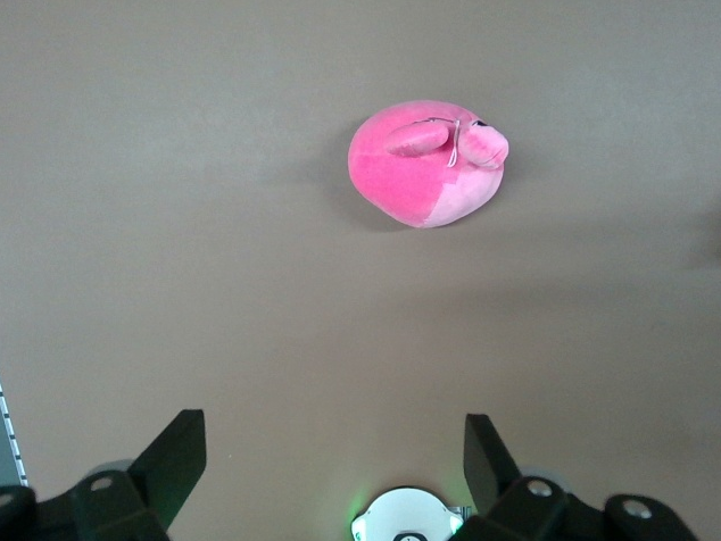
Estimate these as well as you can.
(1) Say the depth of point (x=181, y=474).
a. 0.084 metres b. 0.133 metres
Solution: b
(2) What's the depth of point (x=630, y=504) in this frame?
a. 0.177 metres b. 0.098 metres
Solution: b
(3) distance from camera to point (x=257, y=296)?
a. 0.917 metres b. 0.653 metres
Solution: b
